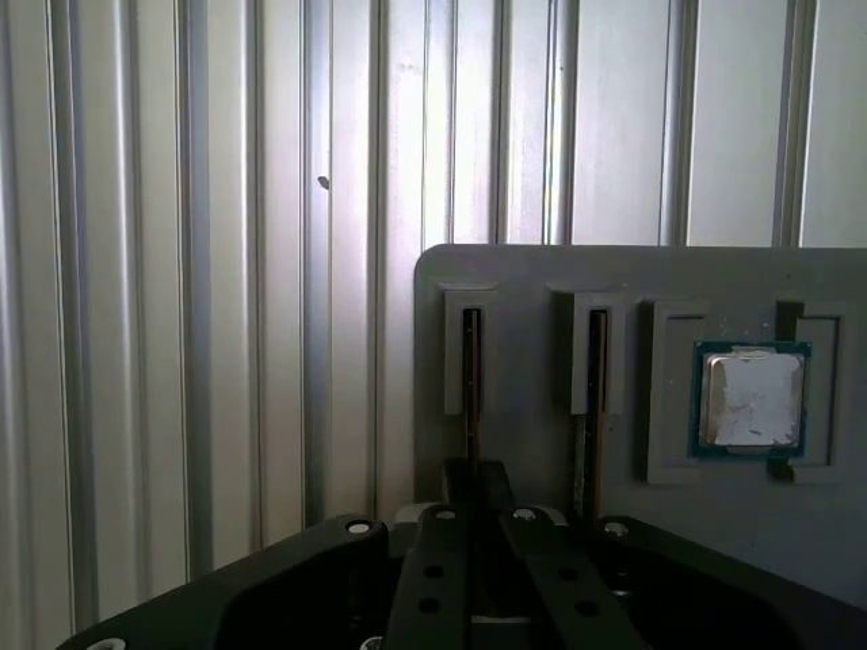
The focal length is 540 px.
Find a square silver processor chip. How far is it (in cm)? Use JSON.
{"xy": [751, 385], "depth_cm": 16.2}
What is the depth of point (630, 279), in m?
0.169
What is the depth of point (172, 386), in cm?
17.8
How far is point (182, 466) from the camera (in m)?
0.181
